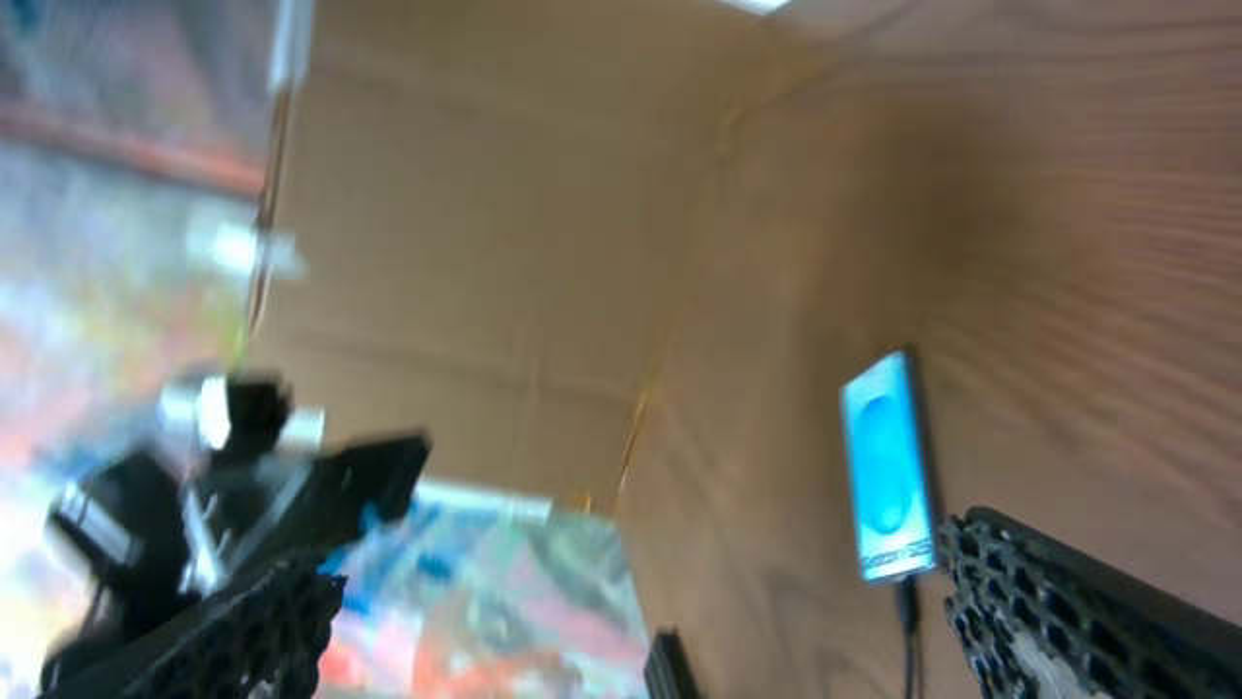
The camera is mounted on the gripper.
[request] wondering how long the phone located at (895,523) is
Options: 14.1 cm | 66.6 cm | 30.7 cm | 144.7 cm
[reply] 14.1 cm
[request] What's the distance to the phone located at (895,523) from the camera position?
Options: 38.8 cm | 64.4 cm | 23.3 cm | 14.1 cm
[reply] 38.8 cm
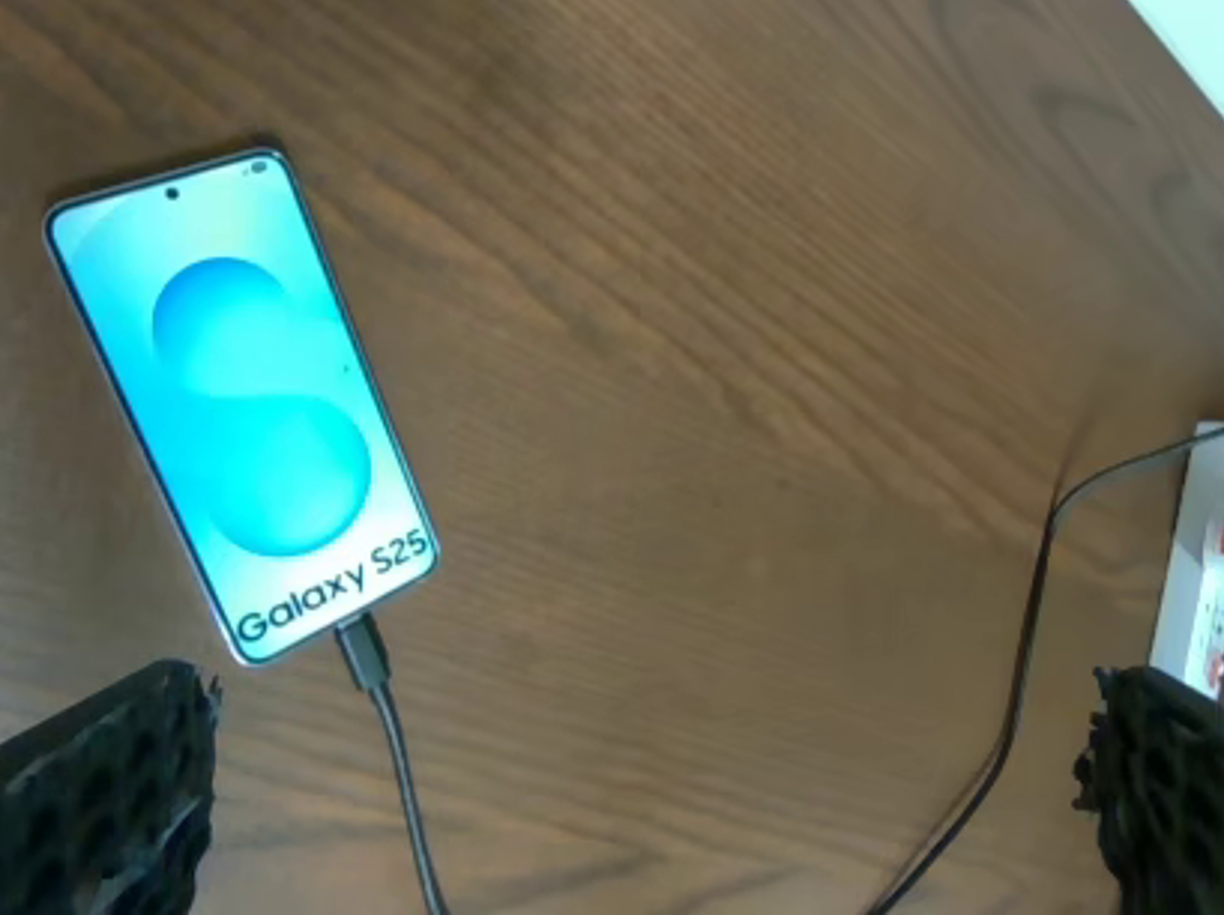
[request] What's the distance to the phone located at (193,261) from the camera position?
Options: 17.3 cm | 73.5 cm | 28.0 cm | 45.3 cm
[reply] 28.0 cm
